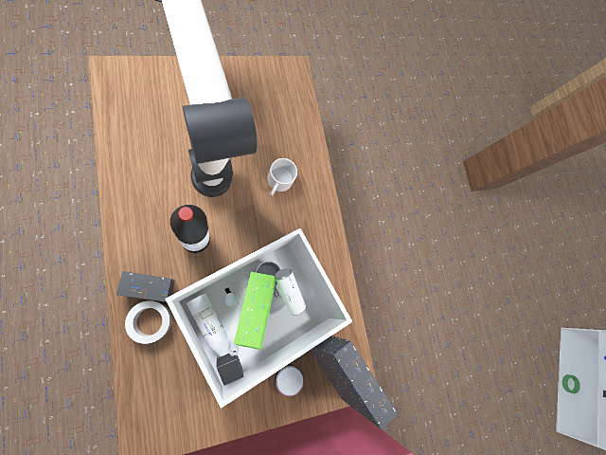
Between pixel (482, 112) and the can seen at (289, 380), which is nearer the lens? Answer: the can seen at (289, 380)
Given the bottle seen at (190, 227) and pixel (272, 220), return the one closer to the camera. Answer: the bottle seen at (190, 227)
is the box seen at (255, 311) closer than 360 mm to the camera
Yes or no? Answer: no
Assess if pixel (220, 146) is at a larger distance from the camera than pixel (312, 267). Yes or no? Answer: no
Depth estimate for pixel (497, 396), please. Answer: about 1856 mm
